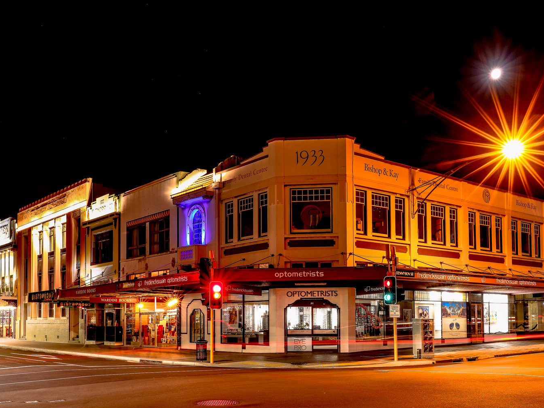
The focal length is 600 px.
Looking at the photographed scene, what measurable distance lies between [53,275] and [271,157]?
85.2 ft

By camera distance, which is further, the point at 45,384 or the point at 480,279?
the point at 480,279

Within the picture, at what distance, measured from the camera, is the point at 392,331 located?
28.5 metres

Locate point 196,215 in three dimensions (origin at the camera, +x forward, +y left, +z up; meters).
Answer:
(31.18, 3.96, -0.59)

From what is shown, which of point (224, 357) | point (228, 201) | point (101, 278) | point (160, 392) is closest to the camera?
point (160, 392)

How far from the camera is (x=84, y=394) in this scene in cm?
1349

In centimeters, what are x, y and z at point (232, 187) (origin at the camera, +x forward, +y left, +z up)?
(2943, 195, 83)

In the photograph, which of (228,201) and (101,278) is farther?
(101,278)

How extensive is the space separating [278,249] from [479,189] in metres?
13.1

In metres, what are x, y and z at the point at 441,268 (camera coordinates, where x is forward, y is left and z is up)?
(30.10, -8.45, -3.19)

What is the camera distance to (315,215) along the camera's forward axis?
26.7 metres

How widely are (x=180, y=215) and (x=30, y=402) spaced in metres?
19.8

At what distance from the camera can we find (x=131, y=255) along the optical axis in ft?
118

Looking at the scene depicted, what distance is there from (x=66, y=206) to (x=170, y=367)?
26.0 meters

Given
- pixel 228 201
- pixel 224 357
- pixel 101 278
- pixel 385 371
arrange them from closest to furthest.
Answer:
pixel 385 371 < pixel 224 357 < pixel 228 201 < pixel 101 278

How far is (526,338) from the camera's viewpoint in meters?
34.5

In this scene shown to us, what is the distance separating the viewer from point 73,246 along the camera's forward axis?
139 feet

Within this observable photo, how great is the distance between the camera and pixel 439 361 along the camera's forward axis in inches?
872

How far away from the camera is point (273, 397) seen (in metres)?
12.4

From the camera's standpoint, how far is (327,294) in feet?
86.9

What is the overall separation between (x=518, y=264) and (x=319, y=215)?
49.6ft

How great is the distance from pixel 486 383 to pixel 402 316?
1525 cm

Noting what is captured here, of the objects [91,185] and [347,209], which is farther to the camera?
[91,185]
